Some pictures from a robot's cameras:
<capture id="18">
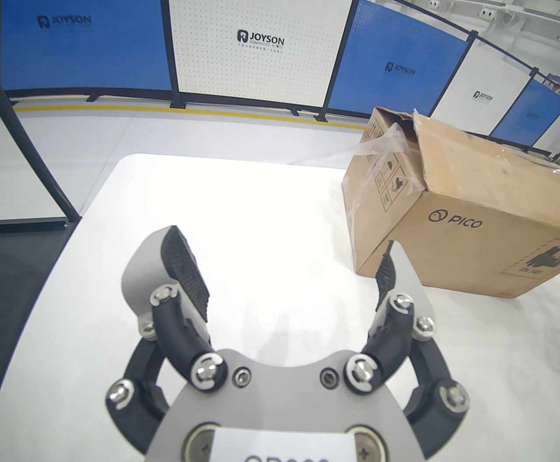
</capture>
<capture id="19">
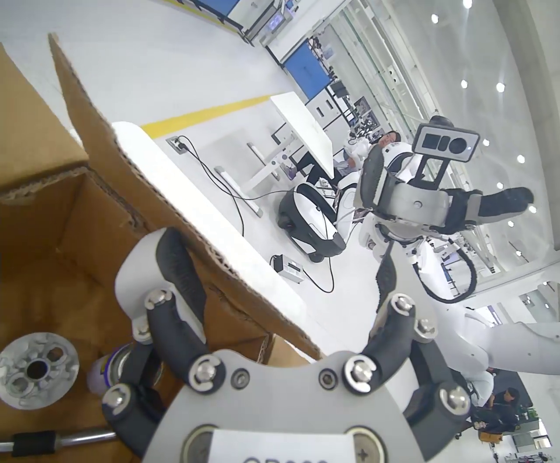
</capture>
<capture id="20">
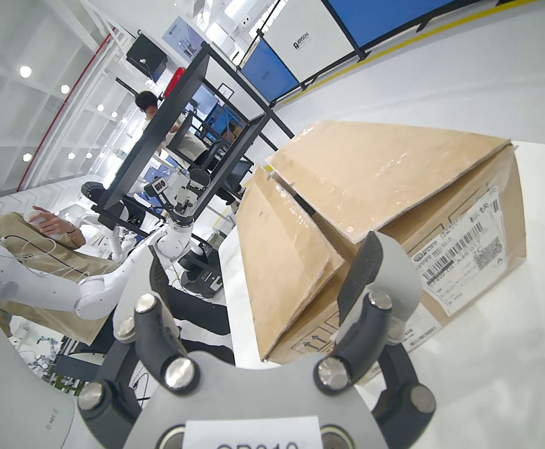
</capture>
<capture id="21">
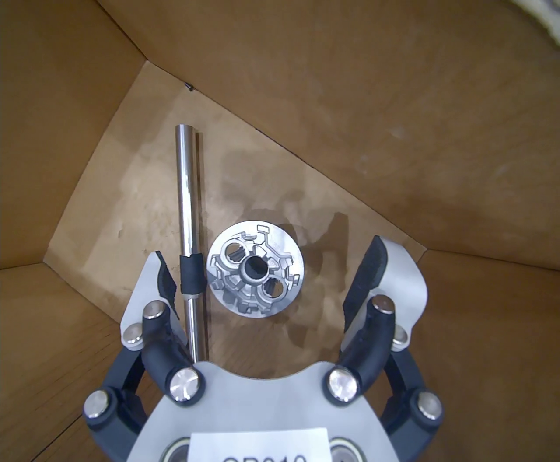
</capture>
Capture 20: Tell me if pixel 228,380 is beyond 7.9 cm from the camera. No.
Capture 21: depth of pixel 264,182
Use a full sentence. Pixel 264,182 has a depth from the camera of 18.7 cm.
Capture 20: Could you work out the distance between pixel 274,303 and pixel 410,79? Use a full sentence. As the crow flies, pixel 274,303 to pixel 410,79 is 206.9 cm.
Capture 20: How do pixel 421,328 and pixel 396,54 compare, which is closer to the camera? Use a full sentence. From the camera's viewpoint, the closer of pixel 421,328 and pixel 396,54 is pixel 421,328.
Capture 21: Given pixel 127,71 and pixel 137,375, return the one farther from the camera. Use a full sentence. Between pixel 127,71 and pixel 137,375, the more distant from the lens is pixel 127,71.
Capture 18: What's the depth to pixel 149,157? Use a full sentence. Relative to the camera, pixel 149,157 sits at a depth of 40.6 cm.
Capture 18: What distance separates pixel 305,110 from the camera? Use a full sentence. Pixel 305,110 has a depth from the camera of 229.1 cm.
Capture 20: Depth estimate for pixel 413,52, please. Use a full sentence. The camera sees pixel 413,52 at a depth of 161.1 cm.
